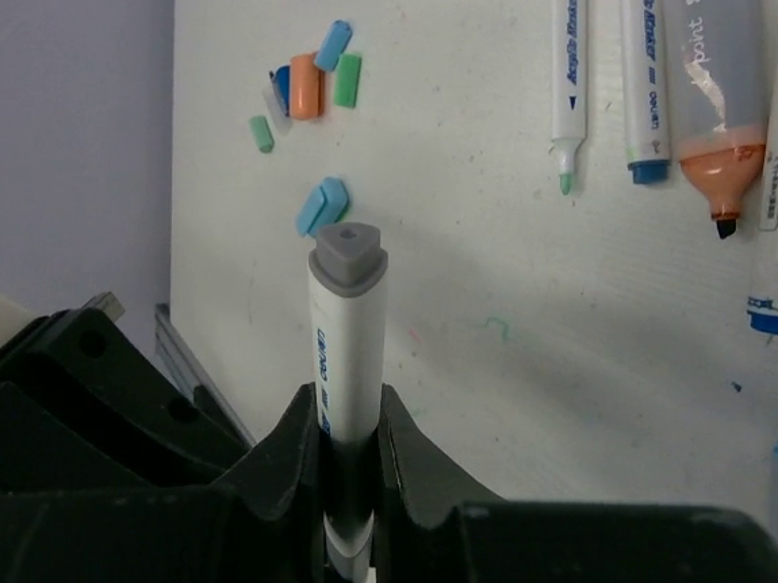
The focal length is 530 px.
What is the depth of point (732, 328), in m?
0.166
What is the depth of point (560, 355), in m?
0.219
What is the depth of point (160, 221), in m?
0.715
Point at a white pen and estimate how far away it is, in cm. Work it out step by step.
Position in the image: (568, 7)
Edges: (552, 74), (586, 74)
Size in pixels = 586 - 552 = 34 px
True size ~ 1.2 cm
Depth = focal length * true size / size in pixels = 530 * 1.2 / 34 = 18.7 cm
